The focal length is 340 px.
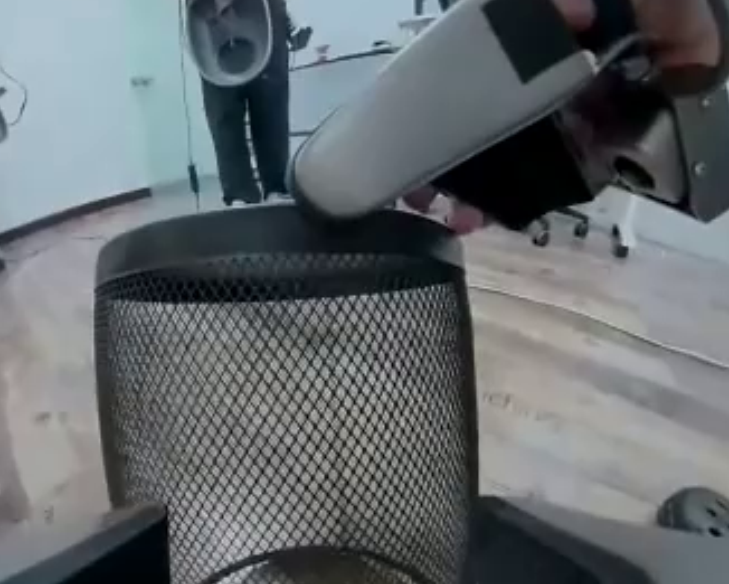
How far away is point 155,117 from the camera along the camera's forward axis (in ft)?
8.178

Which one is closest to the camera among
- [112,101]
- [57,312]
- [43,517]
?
[43,517]

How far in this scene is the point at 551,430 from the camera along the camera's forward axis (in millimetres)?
431

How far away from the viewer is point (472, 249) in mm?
1158

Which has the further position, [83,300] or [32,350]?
[83,300]

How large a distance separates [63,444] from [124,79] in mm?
3093

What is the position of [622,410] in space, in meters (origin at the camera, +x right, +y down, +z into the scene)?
(0.424, 0.177, 0.462)

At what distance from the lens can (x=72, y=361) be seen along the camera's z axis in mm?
546

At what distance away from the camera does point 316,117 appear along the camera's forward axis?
217.6cm

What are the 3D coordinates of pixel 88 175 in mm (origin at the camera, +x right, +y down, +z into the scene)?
(-2186, -1024, 2192)

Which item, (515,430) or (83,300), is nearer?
(515,430)

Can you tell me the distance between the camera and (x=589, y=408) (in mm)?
470

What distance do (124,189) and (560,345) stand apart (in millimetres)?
3227

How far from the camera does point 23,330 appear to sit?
65.8 cm

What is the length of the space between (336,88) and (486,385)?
2055mm

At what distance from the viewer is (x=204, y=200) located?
220.9cm

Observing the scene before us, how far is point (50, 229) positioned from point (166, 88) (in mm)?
1541

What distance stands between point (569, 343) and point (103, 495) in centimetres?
83.2

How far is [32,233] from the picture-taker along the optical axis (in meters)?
1.896

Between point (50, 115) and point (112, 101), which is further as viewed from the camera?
point (112, 101)

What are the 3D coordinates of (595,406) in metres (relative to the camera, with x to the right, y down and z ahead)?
(0.377, 0.171, 0.473)

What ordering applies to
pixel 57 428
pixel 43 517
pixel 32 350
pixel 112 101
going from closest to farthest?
pixel 43 517 → pixel 57 428 → pixel 32 350 → pixel 112 101

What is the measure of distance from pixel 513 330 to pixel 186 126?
3188 millimetres
